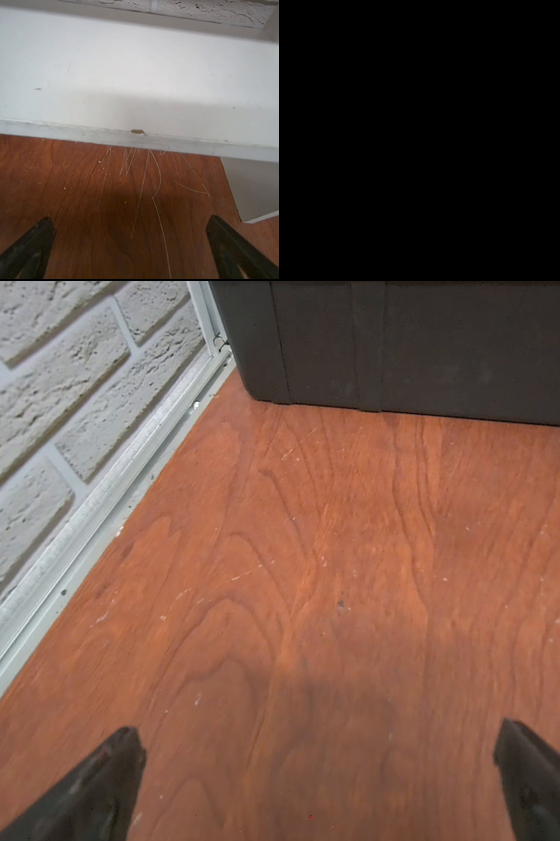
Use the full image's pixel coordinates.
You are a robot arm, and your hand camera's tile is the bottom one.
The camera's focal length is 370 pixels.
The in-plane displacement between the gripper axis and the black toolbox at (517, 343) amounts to 10.4 centimeters right and 8.0 centimeters up.
